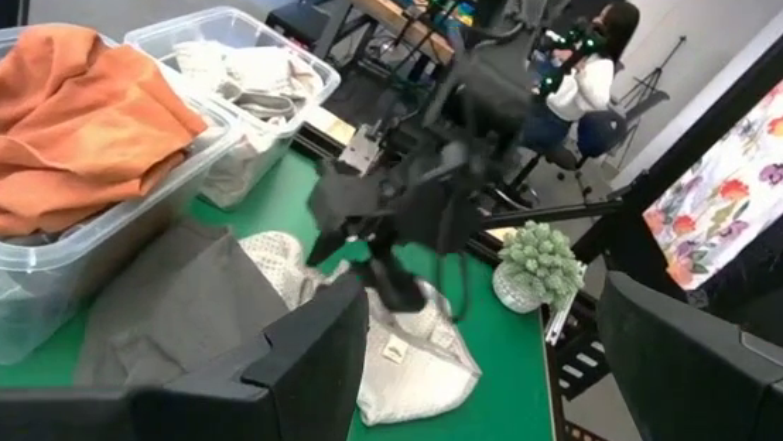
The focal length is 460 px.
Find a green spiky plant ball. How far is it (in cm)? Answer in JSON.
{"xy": [543, 269], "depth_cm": 83.2}
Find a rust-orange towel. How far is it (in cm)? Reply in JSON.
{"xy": [91, 127], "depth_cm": 34.6}
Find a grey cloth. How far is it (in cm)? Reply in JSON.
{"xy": [191, 300], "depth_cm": 45.6}
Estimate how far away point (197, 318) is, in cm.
44.7
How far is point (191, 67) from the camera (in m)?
0.56
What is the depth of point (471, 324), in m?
0.74
